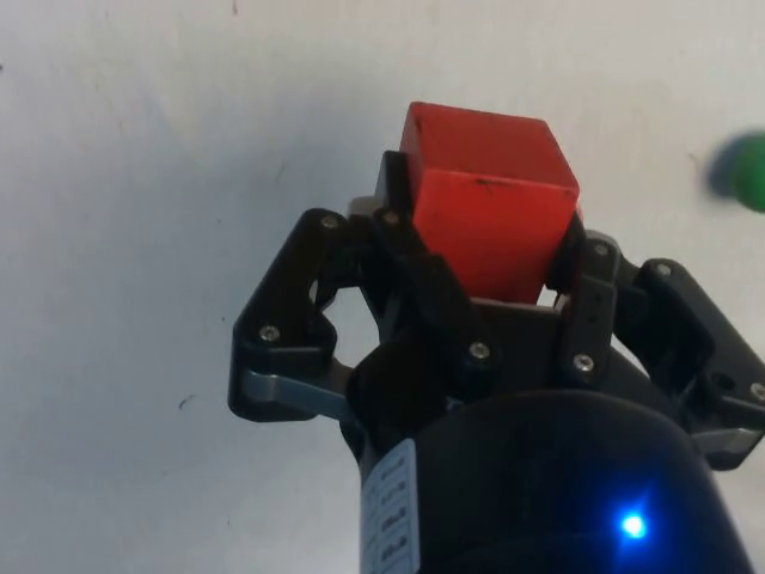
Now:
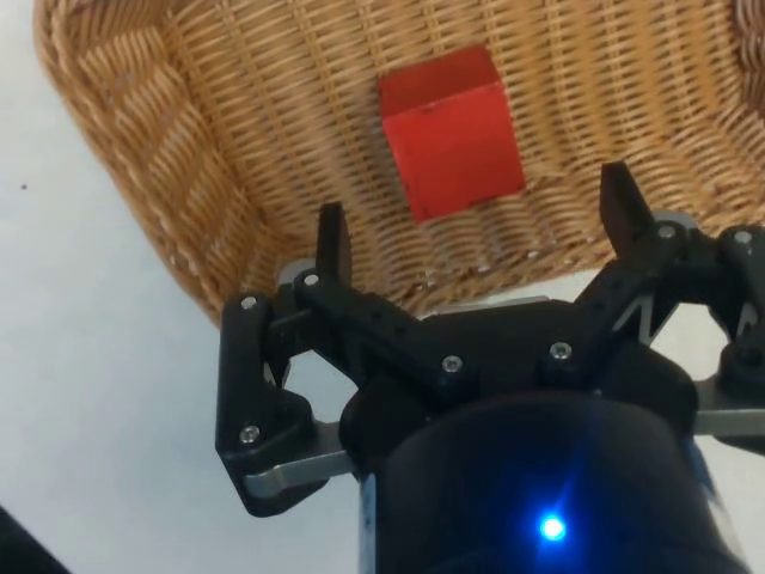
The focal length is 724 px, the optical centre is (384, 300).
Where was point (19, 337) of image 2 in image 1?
out of view
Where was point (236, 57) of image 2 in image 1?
out of view
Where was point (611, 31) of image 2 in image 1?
out of view
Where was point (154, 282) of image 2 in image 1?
out of view
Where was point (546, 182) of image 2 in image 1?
out of view
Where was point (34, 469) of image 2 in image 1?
out of view
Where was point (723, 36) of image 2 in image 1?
out of view
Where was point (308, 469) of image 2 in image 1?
moved
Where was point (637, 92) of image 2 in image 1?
out of view
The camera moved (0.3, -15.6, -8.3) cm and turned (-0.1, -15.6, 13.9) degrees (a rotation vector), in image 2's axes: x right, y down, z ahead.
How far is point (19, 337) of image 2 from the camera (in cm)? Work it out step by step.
Same point in image 1: out of view, so can't triangulate
Estimated depth ≈ 42.8 cm
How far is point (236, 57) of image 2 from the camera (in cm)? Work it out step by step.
Same point in image 1: out of view, so can't triangulate
Estimated depth ≈ 33.2 cm
